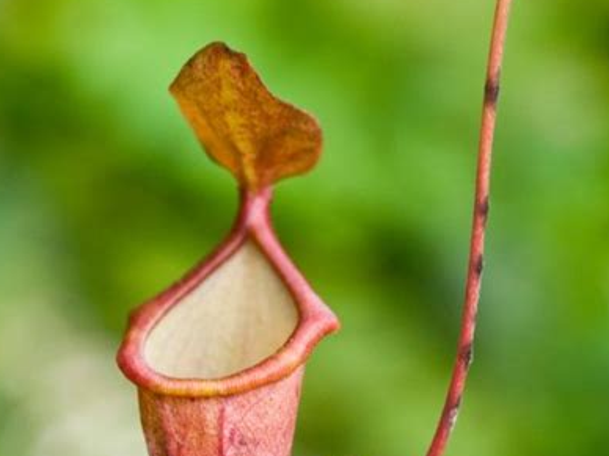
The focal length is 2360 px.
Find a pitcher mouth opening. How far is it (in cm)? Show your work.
Location: (228, 318)
Edges: (137, 384), (297, 268)
Size in pixels = √((297 − 137)² + (384 − 268)²) = 198 px
True size ≈ 3.4 cm
Distance from the camera = focal length × true size ÷ size in pixels = 2360 × 3.4 ÷ 198 = 40.5 cm
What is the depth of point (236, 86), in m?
0.37
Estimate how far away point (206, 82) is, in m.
0.37
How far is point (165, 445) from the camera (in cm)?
38.3
